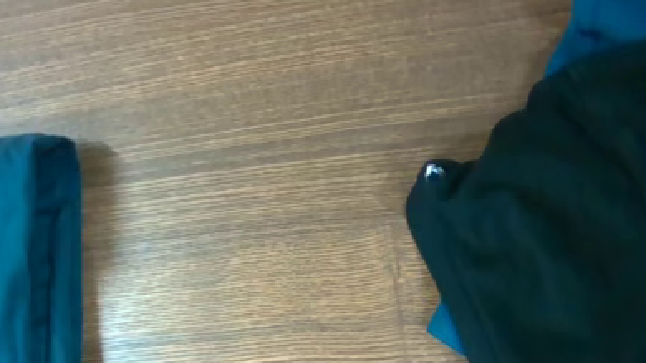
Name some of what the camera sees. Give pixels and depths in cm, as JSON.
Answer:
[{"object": "black garment", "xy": [630, 239], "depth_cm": 28.3}]

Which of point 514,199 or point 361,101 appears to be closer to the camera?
point 514,199

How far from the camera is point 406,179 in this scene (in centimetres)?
31.5

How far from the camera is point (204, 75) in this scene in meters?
0.337

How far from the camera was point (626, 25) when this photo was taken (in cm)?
30.4

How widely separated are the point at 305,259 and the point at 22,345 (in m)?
0.162

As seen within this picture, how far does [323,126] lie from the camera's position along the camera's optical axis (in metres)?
0.325

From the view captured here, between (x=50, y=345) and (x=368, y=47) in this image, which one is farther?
(x=368, y=47)

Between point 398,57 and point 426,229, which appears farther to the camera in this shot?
point 398,57

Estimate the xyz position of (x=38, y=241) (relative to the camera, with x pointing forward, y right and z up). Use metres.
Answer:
(0.282, -0.158, -0.033)

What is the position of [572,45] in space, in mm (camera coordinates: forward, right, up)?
(320, 137, 75)

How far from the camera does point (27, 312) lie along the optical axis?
0.271 m

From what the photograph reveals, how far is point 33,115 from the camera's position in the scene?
33.5 cm

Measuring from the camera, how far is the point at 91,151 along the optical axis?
327 millimetres

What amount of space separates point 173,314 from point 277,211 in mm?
85

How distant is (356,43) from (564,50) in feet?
0.380

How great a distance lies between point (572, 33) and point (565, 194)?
0.098 m

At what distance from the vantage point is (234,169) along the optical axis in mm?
320
